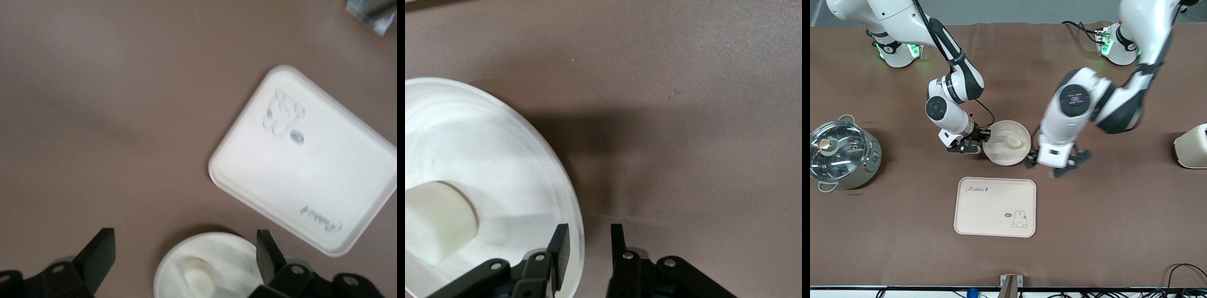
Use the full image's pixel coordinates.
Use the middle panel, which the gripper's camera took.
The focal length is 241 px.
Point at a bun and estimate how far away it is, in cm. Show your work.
Pixel: (437, 218)
Edge pixels: (441, 181), (441, 262)
Apparent size = 262 − 181 = 81 px
Actual size ≈ 6.1 cm
Distance = focal length × actual size / apparent size = 241 × 6.1 / 81 = 18.1 cm
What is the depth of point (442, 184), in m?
0.195
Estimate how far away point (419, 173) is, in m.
0.203
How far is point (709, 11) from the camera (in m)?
0.120
